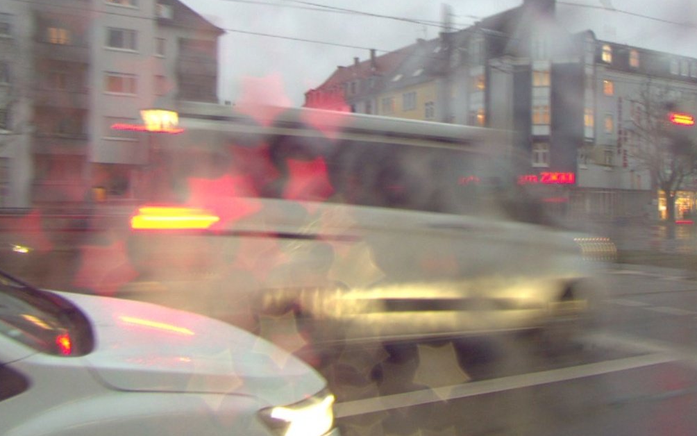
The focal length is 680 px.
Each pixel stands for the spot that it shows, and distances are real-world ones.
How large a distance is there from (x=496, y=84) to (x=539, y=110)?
4418 millimetres

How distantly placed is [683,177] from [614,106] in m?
55.5

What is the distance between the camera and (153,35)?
163 feet

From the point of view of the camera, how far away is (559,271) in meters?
6.48

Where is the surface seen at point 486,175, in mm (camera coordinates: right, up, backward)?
(1220, 355, -6007)

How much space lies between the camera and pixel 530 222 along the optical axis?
6346 mm

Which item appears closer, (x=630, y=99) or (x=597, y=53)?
(x=597, y=53)

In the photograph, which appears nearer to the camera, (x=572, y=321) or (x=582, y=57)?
(x=572, y=321)

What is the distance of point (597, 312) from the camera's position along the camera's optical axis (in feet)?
21.8

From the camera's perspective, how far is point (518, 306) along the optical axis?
6246 millimetres

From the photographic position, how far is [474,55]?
61363 millimetres

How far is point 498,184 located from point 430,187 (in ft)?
2.22

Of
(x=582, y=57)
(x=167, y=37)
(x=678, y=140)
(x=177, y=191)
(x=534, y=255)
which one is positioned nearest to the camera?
(x=177, y=191)

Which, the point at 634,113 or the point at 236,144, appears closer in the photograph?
the point at 236,144

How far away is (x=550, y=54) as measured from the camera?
58.6 meters

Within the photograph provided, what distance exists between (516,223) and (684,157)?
8675 mm

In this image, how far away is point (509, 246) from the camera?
20.2 feet

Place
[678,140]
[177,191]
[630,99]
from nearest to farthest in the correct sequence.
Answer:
[177,191] → [678,140] → [630,99]

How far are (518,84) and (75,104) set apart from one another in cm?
3655

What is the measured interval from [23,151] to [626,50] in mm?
54343

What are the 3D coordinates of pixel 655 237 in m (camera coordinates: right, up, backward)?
(9.48, -0.57, -21.19)

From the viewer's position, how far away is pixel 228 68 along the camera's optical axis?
4.82 metres

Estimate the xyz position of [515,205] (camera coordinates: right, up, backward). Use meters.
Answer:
(1.48, 0.11, -6.07)
